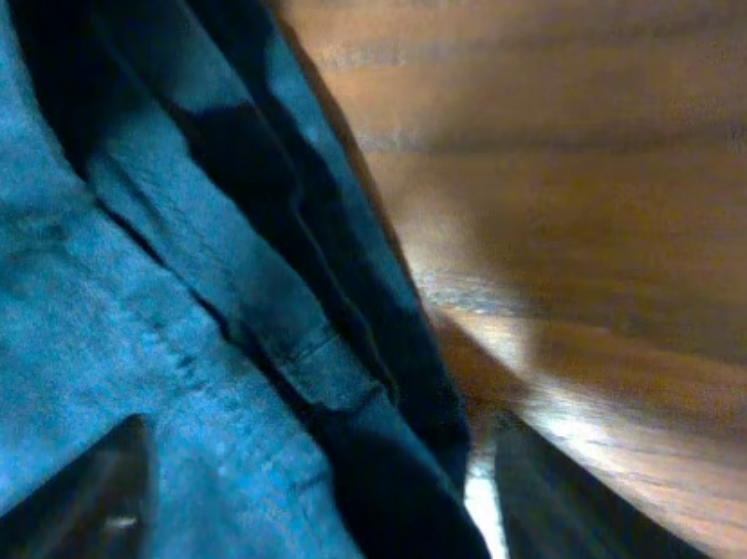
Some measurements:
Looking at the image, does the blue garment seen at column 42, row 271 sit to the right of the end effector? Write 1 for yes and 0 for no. 0
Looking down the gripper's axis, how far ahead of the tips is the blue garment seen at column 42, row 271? About 4.3 centimeters, forward only.
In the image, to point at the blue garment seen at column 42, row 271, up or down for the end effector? Head up to aim at the blue garment seen at column 42, row 271.
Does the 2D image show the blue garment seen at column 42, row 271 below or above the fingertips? The blue garment seen at column 42, row 271 appears above the fingertips in the 2D image.
